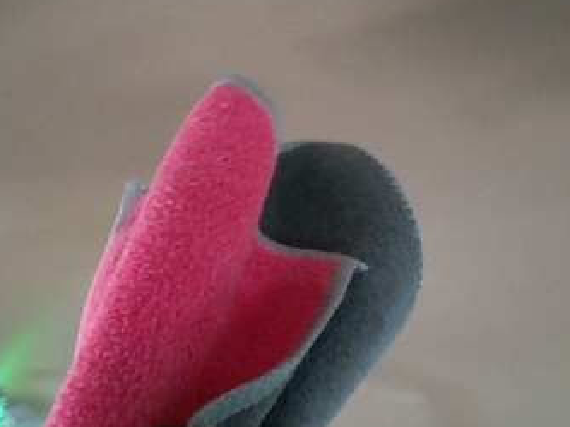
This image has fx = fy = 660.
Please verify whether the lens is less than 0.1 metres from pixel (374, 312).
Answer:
no
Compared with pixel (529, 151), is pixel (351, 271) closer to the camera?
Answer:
yes
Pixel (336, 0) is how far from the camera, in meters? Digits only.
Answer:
0.39
